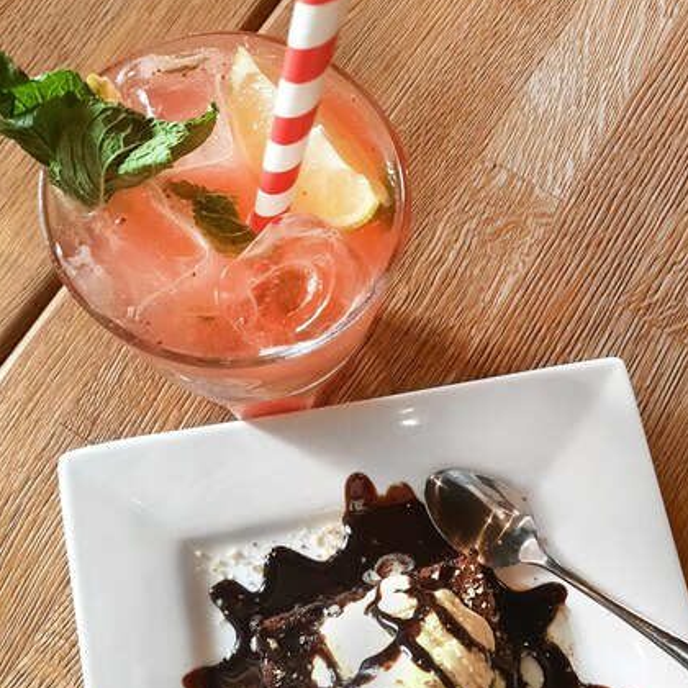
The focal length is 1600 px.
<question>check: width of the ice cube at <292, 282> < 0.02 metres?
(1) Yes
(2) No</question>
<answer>2</answer>
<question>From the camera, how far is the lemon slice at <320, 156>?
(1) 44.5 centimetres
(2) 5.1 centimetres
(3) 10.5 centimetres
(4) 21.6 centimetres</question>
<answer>1</answer>
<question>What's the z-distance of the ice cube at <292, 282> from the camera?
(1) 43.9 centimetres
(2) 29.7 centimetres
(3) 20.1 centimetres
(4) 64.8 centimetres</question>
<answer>1</answer>
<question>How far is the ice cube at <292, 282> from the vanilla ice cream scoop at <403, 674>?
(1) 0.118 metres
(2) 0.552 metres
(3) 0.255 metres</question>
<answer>1</answer>
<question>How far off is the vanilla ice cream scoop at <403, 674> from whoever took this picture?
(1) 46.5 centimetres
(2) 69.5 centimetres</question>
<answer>1</answer>
